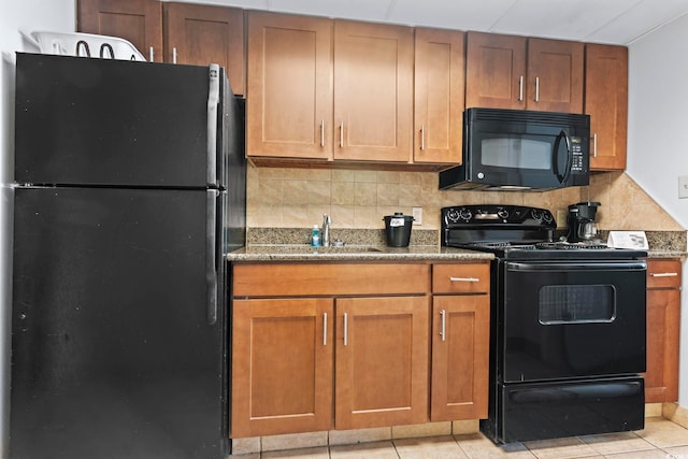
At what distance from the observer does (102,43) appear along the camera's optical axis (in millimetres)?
1556

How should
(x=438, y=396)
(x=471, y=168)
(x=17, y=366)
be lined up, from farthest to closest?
(x=471, y=168) → (x=438, y=396) → (x=17, y=366)

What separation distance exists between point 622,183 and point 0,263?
9.89 ft

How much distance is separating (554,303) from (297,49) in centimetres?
170

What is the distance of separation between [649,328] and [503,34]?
1691mm

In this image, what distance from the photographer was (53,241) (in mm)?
1399

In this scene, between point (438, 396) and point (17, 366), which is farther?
point (438, 396)

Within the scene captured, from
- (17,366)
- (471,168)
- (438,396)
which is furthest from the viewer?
(471,168)

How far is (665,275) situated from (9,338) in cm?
288

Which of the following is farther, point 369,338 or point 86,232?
point 369,338

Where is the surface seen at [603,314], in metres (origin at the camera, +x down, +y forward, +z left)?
(0.39, 1.82, -1.20)

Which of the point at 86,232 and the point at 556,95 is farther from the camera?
the point at 556,95

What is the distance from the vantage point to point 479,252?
1.88m

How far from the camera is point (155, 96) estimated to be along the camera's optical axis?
144 cm

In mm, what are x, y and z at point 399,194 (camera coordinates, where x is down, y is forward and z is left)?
(-214, 2371, -334)

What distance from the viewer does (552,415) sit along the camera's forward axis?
5.74ft

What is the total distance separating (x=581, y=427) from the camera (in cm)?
177

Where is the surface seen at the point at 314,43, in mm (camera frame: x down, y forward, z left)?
(-921, 1945, 146)

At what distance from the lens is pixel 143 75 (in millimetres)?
1428

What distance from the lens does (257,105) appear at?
74.7 inches

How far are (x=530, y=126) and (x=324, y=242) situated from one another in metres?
1.28

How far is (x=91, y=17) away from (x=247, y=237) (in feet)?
4.14

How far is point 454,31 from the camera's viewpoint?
206cm
